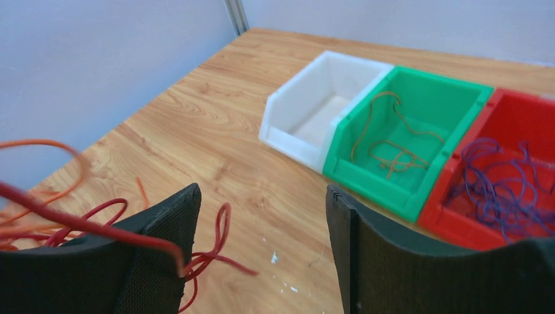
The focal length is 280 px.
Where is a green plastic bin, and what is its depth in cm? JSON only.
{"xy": [444, 101], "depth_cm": 36.4}
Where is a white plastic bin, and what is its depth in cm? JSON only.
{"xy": [317, 98], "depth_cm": 47.9}
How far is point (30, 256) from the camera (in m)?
0.045
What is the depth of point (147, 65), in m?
0.652
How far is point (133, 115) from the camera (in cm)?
62.3
